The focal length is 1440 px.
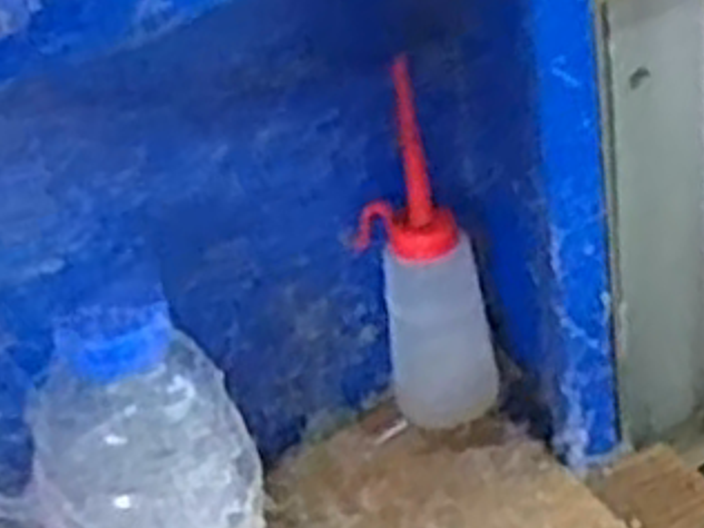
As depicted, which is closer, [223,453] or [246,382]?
[223,453]

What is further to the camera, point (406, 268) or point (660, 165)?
point (660, 165)

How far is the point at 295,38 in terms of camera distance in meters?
0.610

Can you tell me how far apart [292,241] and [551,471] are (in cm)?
16.4

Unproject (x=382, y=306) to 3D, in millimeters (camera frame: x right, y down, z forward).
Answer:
(15, 21, 719)

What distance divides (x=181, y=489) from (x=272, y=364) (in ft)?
0.454

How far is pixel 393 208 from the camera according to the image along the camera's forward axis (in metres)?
0.681

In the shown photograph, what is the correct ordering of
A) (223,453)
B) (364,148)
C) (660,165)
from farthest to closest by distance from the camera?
(660,165) > (364,148) > (223,453)

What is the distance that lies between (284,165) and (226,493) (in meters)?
0.148

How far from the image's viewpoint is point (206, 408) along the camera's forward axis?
1.889 ft

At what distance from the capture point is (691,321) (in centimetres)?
93.5

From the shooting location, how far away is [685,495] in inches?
26.71

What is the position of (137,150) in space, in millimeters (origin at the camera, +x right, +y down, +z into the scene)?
(-88, -47, 602)

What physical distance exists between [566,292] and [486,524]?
0.118 metres

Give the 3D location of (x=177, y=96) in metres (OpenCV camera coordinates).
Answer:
(-0.071, -0.068, 0.595)

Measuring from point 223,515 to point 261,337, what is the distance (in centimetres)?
11.7

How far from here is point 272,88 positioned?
24.38 inches

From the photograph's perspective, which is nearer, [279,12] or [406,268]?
[279,12]

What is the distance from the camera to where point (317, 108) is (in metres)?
0.638

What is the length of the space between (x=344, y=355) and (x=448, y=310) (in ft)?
0.195

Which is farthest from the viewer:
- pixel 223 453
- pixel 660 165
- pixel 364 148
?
pixel 660 165

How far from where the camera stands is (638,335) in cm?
93.7

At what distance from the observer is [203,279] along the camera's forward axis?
650 millimetres
